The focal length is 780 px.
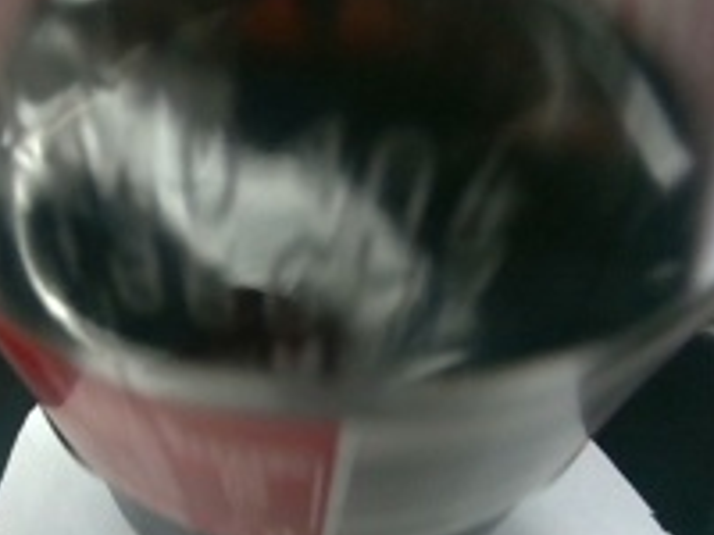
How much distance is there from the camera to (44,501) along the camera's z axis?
130 millimetres

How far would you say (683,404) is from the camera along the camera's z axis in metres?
0.083

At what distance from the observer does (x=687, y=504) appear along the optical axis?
8.4 centimetres

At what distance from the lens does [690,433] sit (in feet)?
0.270
